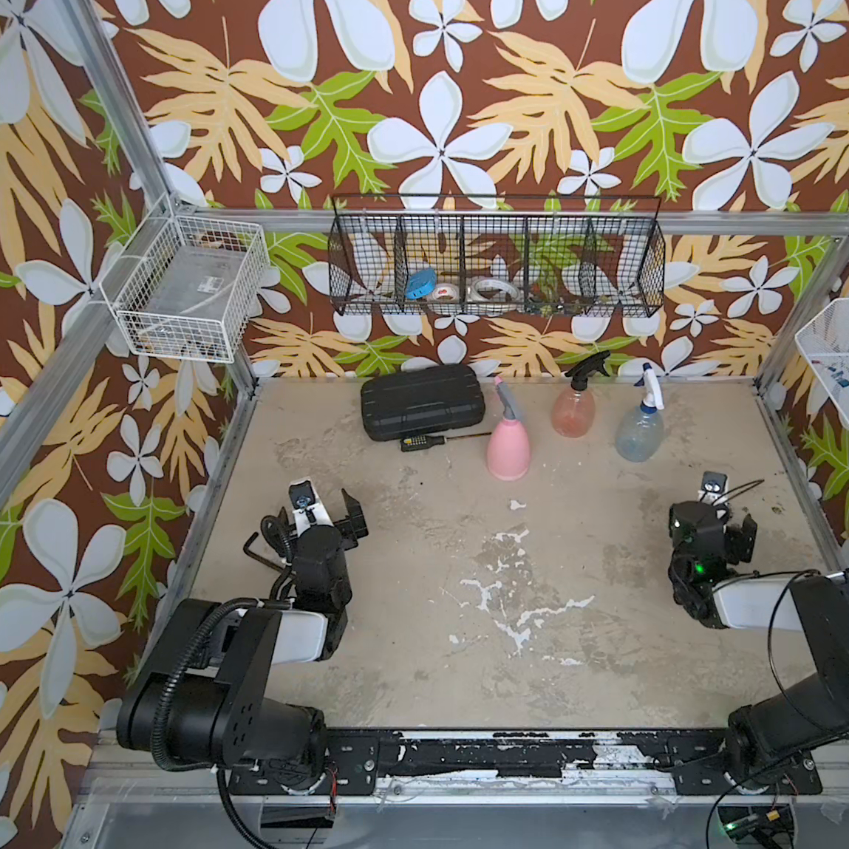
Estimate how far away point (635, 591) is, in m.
0.925
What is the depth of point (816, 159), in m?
0.888
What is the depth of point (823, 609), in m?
0.488
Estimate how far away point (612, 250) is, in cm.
99.0
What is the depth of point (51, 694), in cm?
68.8
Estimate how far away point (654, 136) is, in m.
0.858
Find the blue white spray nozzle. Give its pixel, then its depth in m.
(651, 383), 0.989 m
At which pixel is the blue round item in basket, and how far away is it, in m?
(420, 284), 0.968 m
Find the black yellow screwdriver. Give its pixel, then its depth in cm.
(408, 442), 109.2 cm
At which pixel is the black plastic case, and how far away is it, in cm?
(417, 401), 111.8 cm
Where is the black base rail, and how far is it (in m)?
(328, 766), 0.750 m
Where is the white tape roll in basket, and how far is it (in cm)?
(488, 289), 100.2 cm
